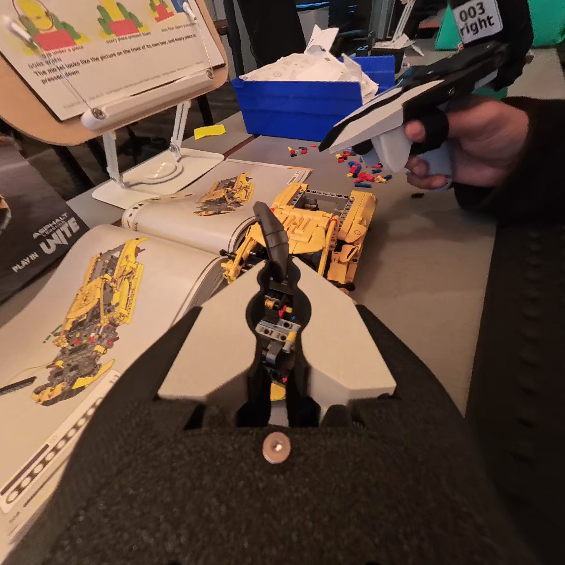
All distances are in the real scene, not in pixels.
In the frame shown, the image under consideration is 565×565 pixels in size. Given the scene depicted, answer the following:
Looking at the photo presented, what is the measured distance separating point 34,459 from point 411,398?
0.26 m

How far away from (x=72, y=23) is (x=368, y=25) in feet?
21.12

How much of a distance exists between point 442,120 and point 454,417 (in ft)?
0.81

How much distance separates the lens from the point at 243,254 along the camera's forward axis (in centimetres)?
23.8

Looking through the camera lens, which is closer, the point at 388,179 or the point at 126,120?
the point at 126,120

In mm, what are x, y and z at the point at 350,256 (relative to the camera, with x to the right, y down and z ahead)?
(63, -24, 221)

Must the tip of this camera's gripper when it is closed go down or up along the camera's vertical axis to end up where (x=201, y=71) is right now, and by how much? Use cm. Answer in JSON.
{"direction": "up", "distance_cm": 31.0}

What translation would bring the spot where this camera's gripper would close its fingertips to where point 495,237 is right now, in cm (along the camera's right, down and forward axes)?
(24.3, -3.6, 11.8)

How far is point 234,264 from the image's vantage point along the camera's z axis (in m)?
0.22

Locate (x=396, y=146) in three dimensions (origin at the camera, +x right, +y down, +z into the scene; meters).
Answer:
(0.106, -0.126, 0.221)

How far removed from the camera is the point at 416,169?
10.02 inches

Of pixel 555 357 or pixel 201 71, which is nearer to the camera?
pixel 555 357

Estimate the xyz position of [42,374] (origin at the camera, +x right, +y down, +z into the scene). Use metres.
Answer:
(-0.219, 0.084, 0.216)

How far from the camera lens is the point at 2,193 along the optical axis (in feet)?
0.87

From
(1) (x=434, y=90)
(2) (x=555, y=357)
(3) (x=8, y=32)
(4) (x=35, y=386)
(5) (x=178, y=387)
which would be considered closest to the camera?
(5) (x=178, y=387)

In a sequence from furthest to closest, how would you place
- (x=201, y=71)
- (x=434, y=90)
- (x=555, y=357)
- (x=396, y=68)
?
(x=396, y=68), (x=201, y=71), (x=434, y=90), (x=555, y=357)

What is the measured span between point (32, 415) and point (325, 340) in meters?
0.26

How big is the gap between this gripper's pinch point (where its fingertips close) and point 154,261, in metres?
0.18

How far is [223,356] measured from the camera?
0.07 meters

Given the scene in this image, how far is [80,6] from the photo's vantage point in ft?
0.89

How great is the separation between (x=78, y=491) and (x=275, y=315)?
0.515 ft

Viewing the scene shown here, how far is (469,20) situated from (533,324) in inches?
10.34

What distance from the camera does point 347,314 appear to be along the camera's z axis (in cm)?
9.1

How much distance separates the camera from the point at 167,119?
2925mm

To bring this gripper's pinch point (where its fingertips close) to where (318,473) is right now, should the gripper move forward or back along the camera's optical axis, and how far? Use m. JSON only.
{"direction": "back", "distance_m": 0.107}

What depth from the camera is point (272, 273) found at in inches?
5.57

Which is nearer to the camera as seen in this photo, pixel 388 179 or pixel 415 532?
pixel 415 532
